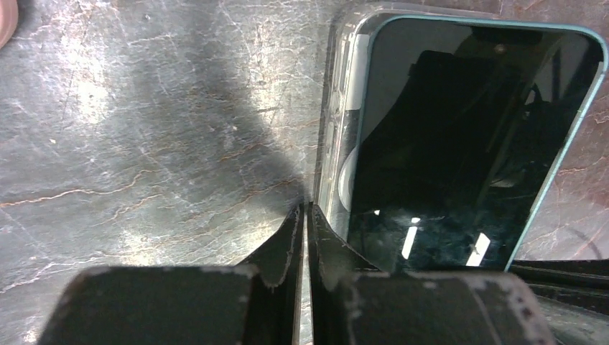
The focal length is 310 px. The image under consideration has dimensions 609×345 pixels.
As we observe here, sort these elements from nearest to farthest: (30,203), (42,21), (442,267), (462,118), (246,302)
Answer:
(246,302) → (42,21) → (30,203) → (462,118) → (442,267)

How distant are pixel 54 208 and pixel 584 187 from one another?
0.348 meters

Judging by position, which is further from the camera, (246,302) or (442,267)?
(442,267)

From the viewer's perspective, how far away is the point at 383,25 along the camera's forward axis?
0.378 ft

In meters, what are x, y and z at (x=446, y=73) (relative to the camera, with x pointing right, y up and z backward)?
(0.057, 0.041, -0.128)

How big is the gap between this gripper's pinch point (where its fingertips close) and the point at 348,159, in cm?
3.3

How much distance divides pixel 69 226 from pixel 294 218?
0.085 m

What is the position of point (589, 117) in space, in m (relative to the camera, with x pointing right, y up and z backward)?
(0.186, 0.037, -0.204)

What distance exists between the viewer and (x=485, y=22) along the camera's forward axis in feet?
0.412

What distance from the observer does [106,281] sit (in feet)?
0.106

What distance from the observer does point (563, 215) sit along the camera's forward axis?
0.262 meters

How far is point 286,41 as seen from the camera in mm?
111

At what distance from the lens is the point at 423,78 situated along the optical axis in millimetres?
127

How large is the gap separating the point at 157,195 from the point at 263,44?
0.231 feet

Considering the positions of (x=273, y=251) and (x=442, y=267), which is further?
(x=442, y=267)

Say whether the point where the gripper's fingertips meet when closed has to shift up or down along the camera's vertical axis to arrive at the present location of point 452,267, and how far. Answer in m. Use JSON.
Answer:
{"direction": "down", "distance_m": 0.036}

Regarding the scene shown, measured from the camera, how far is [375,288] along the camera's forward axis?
32mm

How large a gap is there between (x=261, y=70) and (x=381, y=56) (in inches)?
1.85

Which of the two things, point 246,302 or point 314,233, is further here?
point 314,233

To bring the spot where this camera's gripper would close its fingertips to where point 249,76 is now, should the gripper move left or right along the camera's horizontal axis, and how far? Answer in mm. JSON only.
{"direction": "left", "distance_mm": 20}

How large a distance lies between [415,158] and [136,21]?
4.71 inches

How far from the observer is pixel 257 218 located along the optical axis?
5.72 inches

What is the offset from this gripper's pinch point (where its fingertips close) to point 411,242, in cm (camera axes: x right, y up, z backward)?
(5.6, -1.8, -1.5)

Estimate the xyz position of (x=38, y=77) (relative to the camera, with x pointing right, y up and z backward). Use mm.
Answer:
(-80, 28, -90)

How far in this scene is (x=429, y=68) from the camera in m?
0.126

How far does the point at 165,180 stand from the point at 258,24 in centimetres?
6.7

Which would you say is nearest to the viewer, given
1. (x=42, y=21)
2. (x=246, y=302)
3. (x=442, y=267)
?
(x=246, y=302)
